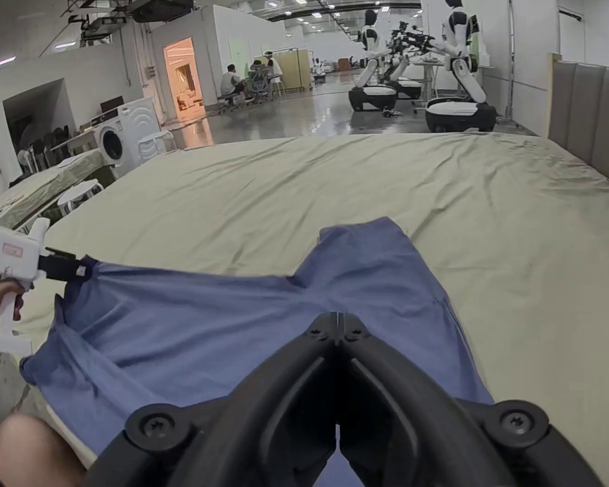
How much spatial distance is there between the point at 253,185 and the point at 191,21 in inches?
319.44

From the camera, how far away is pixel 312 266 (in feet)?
1.311

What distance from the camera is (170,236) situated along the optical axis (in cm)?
54.0

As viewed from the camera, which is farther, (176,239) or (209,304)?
(176,239)

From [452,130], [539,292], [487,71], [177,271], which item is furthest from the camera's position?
[487,71]

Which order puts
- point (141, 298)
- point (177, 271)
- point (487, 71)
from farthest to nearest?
point (487, 71) → point (177, 271) → point (141, 298)

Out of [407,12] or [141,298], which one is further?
[407,12]

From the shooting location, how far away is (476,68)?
1.750 meters

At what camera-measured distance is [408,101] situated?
3.926m

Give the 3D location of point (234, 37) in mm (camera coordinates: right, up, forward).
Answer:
(-2313, 5981, 6005)

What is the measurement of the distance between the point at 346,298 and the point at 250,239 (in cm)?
22.7

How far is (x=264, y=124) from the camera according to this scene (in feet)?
13.295

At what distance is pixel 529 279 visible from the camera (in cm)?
28.6

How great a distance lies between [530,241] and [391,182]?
34.3 cm

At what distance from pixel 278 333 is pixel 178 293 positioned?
0.187 m

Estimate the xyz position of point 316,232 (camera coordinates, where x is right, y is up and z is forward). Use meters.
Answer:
(0.021, 0.020, 0.471)

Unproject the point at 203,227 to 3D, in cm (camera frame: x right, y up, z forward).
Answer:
(-22.0, 3.0, 54.7)

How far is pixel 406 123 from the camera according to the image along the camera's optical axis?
278.4 centimetres

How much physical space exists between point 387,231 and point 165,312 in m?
0.380

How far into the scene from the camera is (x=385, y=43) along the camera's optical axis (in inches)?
114.63

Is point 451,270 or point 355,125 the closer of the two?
point 451,270

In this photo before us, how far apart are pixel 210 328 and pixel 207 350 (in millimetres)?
34

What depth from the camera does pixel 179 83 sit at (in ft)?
21.967
